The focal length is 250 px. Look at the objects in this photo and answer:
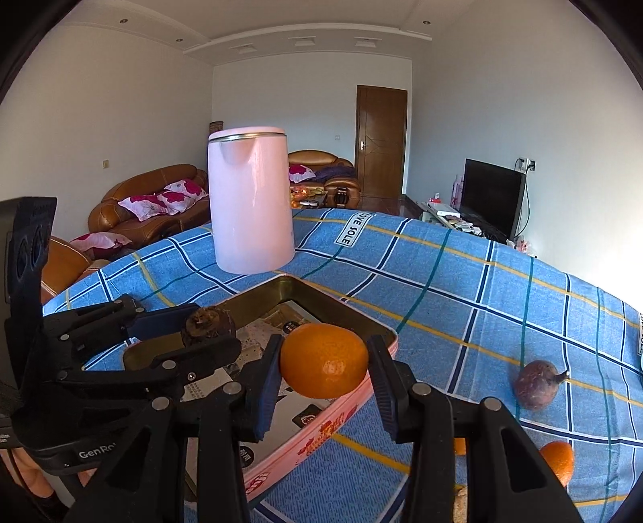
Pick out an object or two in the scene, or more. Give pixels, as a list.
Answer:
- small orange (557, 461)
- purple passion fruit (537, 384)

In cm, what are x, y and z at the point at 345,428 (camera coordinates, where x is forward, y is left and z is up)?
(16.5, -1.6, -11.7)

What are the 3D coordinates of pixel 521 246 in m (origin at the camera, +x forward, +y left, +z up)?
(1.151, -1.200, 0.191)

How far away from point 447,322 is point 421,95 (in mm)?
4125

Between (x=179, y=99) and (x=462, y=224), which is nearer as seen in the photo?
(x=462, y=224)

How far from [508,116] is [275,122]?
3585mm

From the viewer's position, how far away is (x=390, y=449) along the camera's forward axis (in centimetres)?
14.5

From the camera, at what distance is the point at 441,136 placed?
95.91 inches

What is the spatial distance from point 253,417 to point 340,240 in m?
0.374

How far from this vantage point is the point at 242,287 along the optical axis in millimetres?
332

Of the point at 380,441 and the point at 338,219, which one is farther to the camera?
the point at 338,219

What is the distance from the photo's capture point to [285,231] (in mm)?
377

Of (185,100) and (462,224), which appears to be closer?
(462,224)

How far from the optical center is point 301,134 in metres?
3.693

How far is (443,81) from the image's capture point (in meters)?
2.062

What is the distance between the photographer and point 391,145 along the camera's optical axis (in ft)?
12.479

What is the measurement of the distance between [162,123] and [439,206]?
3684mm

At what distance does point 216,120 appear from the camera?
3.521 meters
